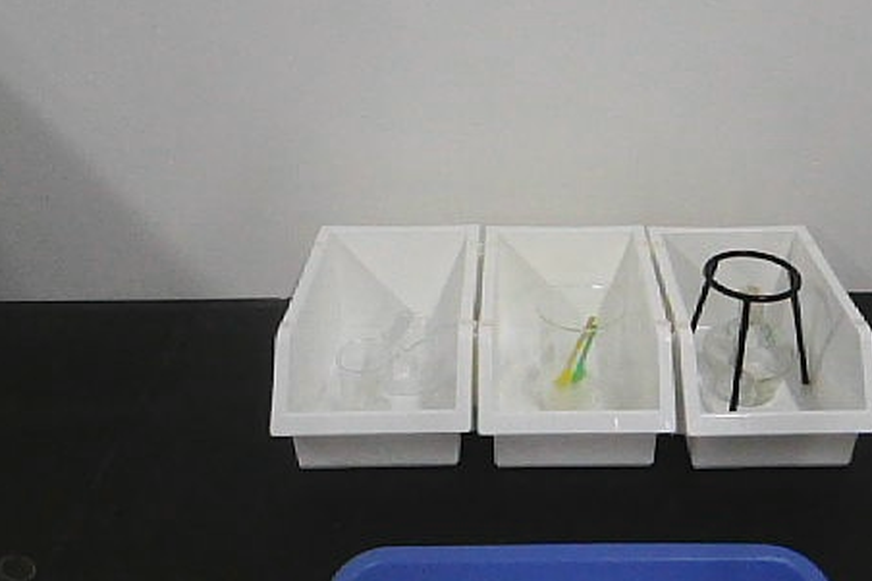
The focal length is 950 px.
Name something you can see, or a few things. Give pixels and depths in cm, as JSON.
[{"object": "glassware in left bin", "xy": [390, 371], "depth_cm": 87.6}, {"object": "beaker in middle bin", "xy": [575, 325], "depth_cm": 93.8}, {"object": "black wire tripod stand", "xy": [708, 271], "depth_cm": 92.1}, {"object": "glass flask in right bin", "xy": [763, 377], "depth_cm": 86.3}]
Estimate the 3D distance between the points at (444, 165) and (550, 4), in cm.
19.3
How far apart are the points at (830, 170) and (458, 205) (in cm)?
38.2
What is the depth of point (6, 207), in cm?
96.4
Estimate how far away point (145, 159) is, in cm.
95.2
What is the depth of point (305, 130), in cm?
93.3
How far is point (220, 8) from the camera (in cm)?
89.2
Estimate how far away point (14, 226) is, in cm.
97.3
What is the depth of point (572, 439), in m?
0.754
